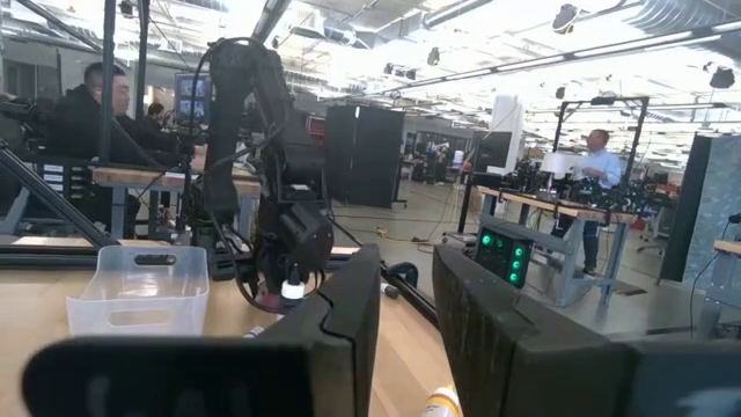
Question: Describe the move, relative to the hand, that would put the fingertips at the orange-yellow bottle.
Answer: Right: 67 millimeters, down: 263 millimeters and forward: 197 millimeters.

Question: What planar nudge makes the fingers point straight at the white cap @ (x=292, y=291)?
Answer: Left: 118 millimeters and down: 225 millimeters.

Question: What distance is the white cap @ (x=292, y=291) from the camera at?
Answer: 501 millimeters.

